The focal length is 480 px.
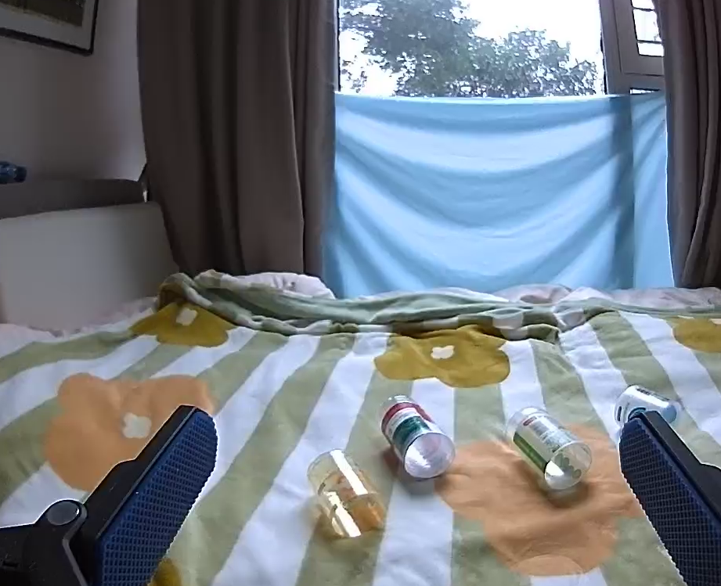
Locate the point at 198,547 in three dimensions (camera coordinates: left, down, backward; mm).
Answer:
(170, 254, -420)

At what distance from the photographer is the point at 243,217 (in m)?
1.30

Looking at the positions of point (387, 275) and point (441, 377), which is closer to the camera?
point (441, 377)

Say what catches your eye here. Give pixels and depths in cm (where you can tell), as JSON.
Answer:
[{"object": "yellow cup", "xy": [344, 493], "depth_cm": 46.9}, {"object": "red cup", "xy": [416, 437], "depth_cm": 54.7}, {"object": "green cup", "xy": [550, 448], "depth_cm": 48.4}, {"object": "blue cup", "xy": [647, 405]}]

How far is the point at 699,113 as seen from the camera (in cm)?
104.4

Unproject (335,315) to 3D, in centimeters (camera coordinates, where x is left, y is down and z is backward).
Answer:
(5.3, 4.7, -101.5)

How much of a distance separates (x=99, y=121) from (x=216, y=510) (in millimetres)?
1159

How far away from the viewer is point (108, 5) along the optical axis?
44.68 inches

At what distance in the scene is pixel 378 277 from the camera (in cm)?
142.0

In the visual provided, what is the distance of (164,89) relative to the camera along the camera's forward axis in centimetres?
129.2

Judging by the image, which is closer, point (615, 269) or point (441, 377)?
point (441, 377)

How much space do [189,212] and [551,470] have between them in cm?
120.2

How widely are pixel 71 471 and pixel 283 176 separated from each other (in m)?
0.96

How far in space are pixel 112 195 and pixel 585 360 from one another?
3.906 ft

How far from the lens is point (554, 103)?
125.9 centimetres

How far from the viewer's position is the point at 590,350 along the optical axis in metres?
0.80

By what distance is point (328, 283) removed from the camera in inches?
56.04

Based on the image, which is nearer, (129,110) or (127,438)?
(127,438)
